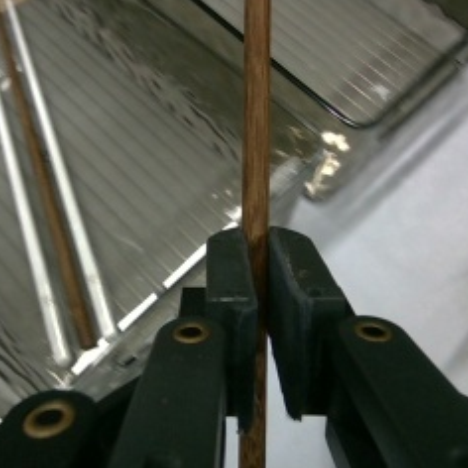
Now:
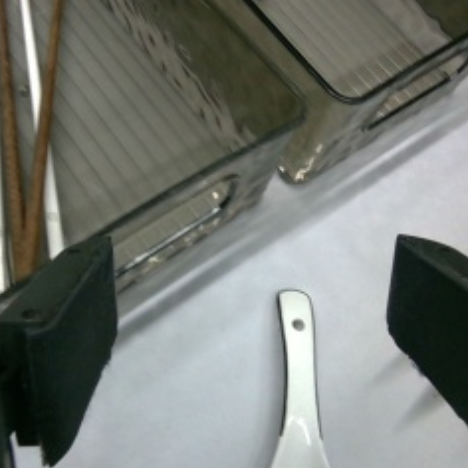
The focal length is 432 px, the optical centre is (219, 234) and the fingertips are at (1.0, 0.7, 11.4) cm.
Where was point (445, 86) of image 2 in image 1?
[455, 76]
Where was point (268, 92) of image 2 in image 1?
[284, 131]
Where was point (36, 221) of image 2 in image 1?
[79, 285]
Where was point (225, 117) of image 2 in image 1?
[239, 149]
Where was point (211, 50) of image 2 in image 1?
[215, 89]
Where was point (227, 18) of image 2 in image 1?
[229, 64]
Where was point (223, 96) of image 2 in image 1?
[235, 130]
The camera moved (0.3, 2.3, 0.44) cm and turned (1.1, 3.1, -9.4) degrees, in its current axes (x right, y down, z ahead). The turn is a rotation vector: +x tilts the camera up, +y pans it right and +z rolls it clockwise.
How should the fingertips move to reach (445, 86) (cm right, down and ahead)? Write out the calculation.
In image 1: (455, 76)
Lens distortion: small
Without the rotation = (455, 76) rotated by (-1.1, -3.1, 9.4) degrees = (445, 127)
Shift in y = 127 - 86 = 41 px
Pixels from centre = 127 - 234 = -107 px
Depth = (focal length * move down - pixels from centre * move ahead) / shift = (432 * 2.3 - (-107) * 0.44) / 41 = (993.6 - (-47.08)) / 41 = 1040.68 / 41 = 25.4 cm
Right of the camera = (x - centre x) * depth / focal length = (445 - 219) * 25.4 / 432 = 13.3 cm
Down from the camera = (y - centre y) * depth / focal length = (86 - 234) * 25.4 / 432 = -8.7 cm
Offset = (right, down, depth) - fingertips = (13.3, -8.7, 25.4) - (1.0, 0.7, 11.4) = (12.3, -9.4, 14.0) cm
Between the fingers? no
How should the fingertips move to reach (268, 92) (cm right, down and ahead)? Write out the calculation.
In image 1: (284, 131)
Lens distortion: small
Without the rotation = (284, 131) rotated by (-1.1, -3.1, 9.4) degrees = (275, 150)
Shift in y = 150 - 92 = 58 px
Pixels from centre = 150 - 234 = -84 px
Depth = (focal length * move down - pixels from centre * move ahead) / shift = (432 * 2.3 - (-84) * 0.44) / 58 = (993.6 - (-36.96)) / 58 = 1030.56 / 58 = 17.8 cm
Right of the camera = (x - centre x) * depth / focal length = (268 - 219) * 17.8 / 432 = 2.0 cm
Down from the camera = (y - centre y) * depth / focal length = (92 - 234) * 17.8 / 432 = -5.9 cm
Offset = (right, down, depth) - fingertips = (2.0, -5.9, 17.8) - (1.0, 0.7, 11.4) = (1.0, -6.6, 6.4) cm
Between the fingers? no
